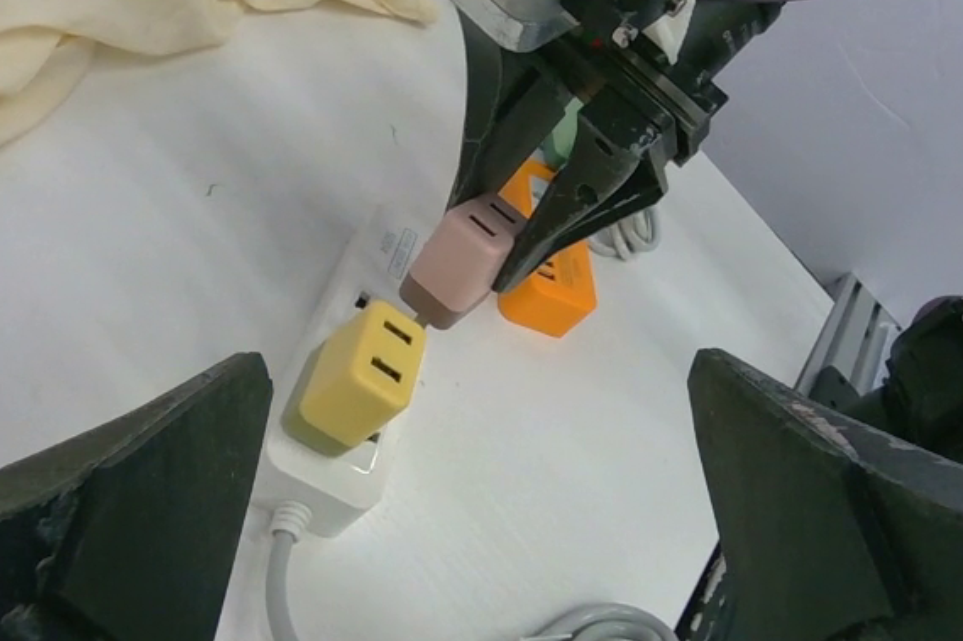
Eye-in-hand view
### If the white power strip were knocked straight sideways toward the closer of the photo's left and right edges, which edge would it head for, right or left?
Left.

### To reach the white power strip from the image centre, should the gripper move away from or towards the image's right edge?
Away from.

